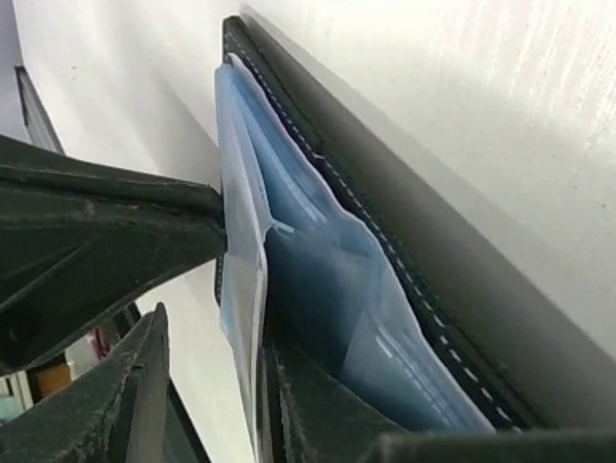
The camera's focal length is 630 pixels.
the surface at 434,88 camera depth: 10 cm
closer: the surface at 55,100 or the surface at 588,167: The surface at 588,167
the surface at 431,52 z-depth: 10 cm
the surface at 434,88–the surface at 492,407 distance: 5 cm
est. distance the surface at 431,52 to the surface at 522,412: 6 cm
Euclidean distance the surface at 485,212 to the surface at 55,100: 44 cm
